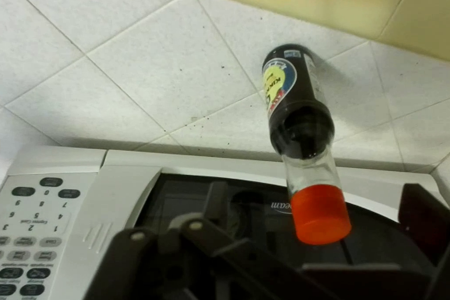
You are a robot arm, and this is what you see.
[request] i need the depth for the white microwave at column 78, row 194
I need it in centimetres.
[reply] 29.5cm
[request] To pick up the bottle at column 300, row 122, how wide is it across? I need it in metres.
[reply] 0.040m
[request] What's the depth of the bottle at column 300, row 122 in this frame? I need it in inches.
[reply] 8.7in
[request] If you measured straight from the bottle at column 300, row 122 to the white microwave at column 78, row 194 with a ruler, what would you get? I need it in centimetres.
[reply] 21.4cm
